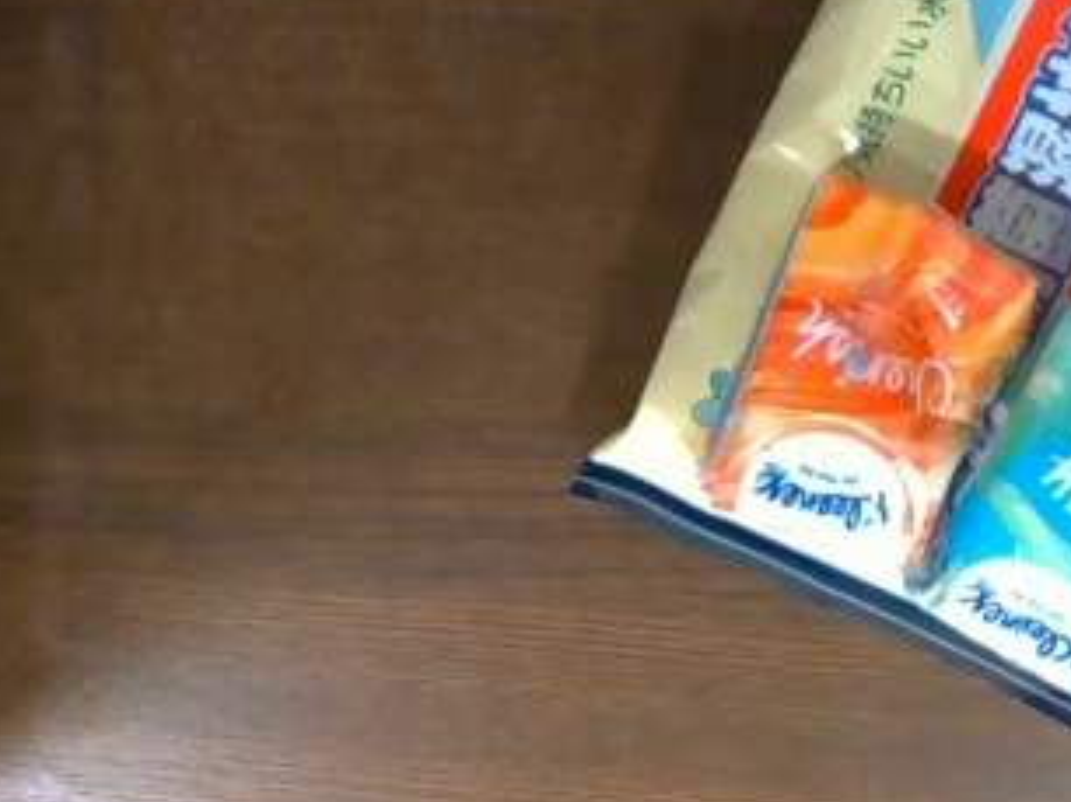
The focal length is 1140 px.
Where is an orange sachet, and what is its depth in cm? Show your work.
Pixel: (897, 323)
Edge pixels: (807, 534), (942, 215)
Size in the image = sqrt((942 - 807)^2 + (534 - 215)^2) = 346 px
Actual size: about 7.4 cm
Distance = focal length * actual size / size in the image = 1140 * 7.4 / 346 = 24.4 cm
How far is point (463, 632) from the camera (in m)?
0.305
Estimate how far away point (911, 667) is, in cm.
29.7
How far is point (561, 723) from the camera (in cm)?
30.6
